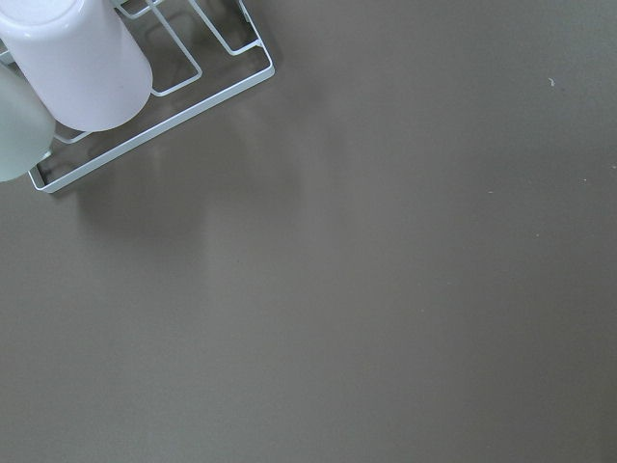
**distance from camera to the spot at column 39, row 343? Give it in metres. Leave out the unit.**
0.381

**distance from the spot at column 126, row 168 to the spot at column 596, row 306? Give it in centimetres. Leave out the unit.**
40.1

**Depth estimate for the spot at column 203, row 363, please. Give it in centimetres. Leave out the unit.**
36.9

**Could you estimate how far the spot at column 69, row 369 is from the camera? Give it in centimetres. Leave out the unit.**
37.7

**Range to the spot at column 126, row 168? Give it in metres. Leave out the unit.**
0.390

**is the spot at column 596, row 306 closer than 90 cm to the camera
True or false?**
true

